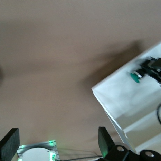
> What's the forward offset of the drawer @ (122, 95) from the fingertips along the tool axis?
32.2 cm
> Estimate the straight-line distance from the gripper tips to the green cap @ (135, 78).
34.7 cm
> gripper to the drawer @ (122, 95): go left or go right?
right
